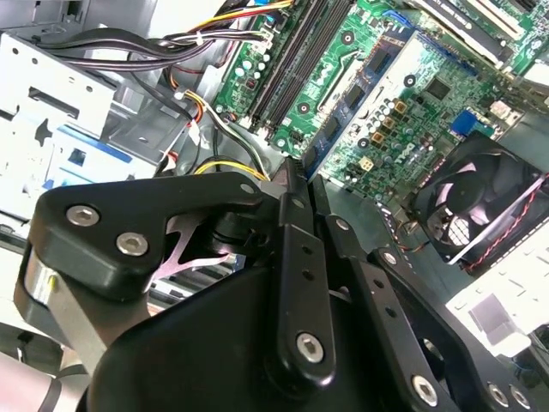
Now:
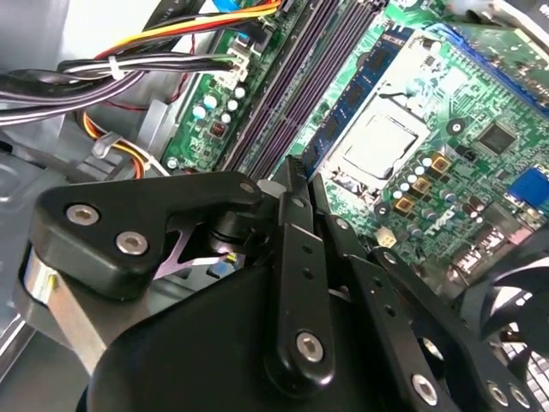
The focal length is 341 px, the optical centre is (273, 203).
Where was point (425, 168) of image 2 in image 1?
[391, 110]
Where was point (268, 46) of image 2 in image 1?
[284, 28]
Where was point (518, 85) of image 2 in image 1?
[444, 49]
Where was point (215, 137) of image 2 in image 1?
[249, 89]
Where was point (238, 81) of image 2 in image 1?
[266, 49]
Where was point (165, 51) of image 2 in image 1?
[226, 28]
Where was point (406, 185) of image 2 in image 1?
[378, 123]
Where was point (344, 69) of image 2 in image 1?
[333, 42]
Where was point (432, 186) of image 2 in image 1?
[397, 125]
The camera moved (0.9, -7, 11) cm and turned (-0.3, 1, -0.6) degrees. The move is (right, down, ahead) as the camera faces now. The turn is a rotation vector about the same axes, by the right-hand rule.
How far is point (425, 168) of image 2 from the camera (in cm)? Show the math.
In image 1: (391, 110)
Lens distortion: small
With the camera's turn undone = (391, 110) rotated by (0.3, -1, 0.6) degrees = (386, 110)
Disparity in y = 110 − 168 = -58 px
Pixels from centre = 110 − 203 = -93 px
Depth = (focal length × move down − pixels from centre × move ahead) ÷ disparity = (341 × (-7) − (-93) × 11) ÷ (-58) = (-2387 − (-1023)) ÷ (-58) = -1364 ÷ (-58) = 23.5 cm
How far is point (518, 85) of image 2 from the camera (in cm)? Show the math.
In image 1: (444, 49)
Lens distortion: small
With the camera's turn undone = (444, 49) rotated by (0.3, -1, 0.6) degrees = (439, 50)
Disparity in x = 439 − 518 = -79 px
Pixels from centre = 439 − 273 = 166 px
Depth = (focal length × move right − pixels from centre × move ahead) ÷ disparity = (341 × 0.9 − 166 × 11) ÷ (-79) = (306.9 − 1826) ÷ (-79) = -1519.1 ÷ (-79) = 19.2 cm
